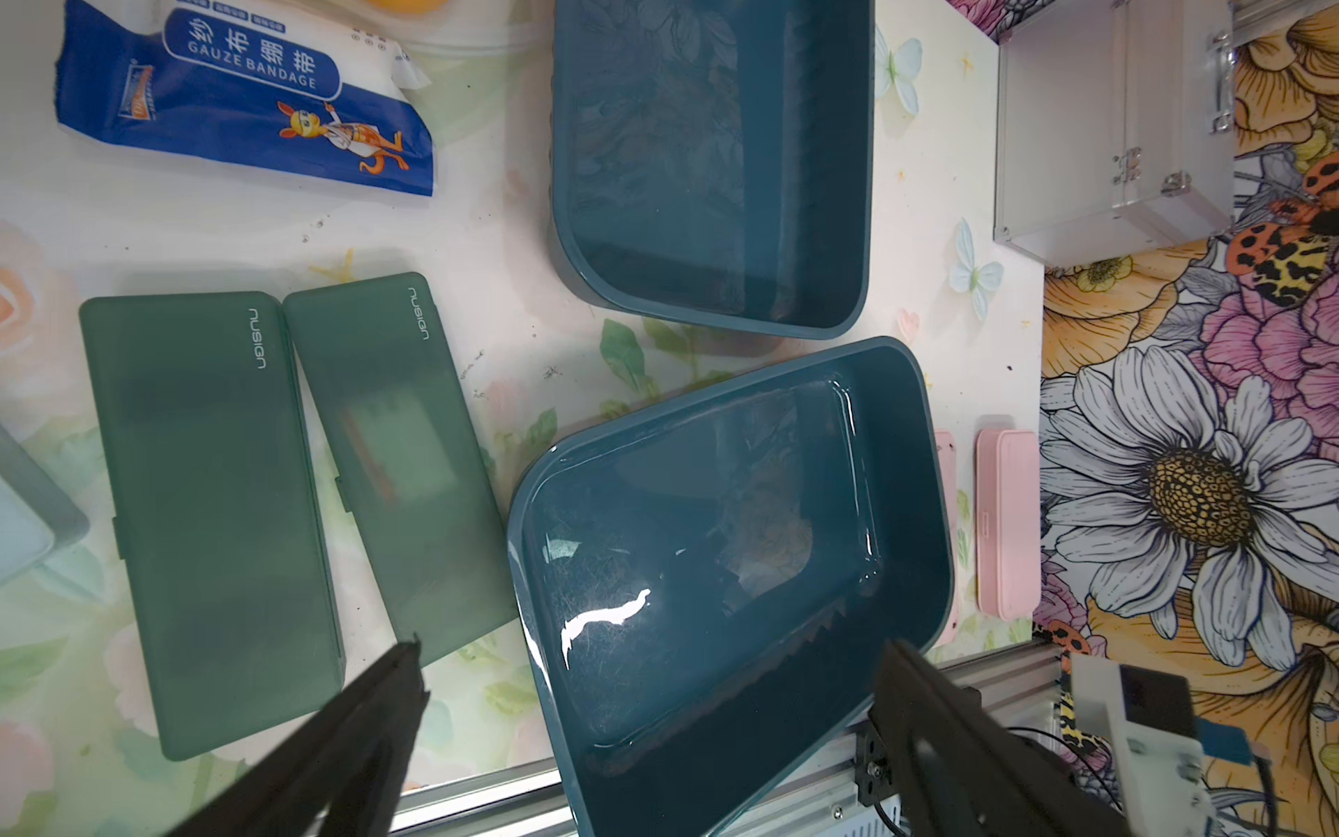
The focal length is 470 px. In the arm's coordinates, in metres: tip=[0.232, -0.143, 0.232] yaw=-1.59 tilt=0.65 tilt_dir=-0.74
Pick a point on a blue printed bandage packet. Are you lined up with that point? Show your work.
Blue printed bandage packet: at (248, 82)
Where the gripper would land if lowered straight down: (498, 499)
Offset right in the image ≈ -0.113 m
Offset up in the image ≈ 0.192 m
Image right, in the arm's axes = (cos(yaw), sin(yaw)) = (cos(-1.59), sin(-1.59)) = (-0.019, -1.000)
Image up, in the arm's axes = (-sin(yaw), cos(yaw)) = (1.000, -0.019)
Move = offset right * image right + offset up * image up = -0.113 * (-0.019, -1.000) + 0.192 * (1.000, -0.019) = (0.194, 0.109) m
Target = tip + move = (0.232, -0.143) + (0.194, 0.109) = (0.426, -0.034) m
Length of the move = sqrt(0.194^2 + 0.109^2) = 0.223 m
Lined up (within 0.02 m)? 0.223 >= 0.02, so no
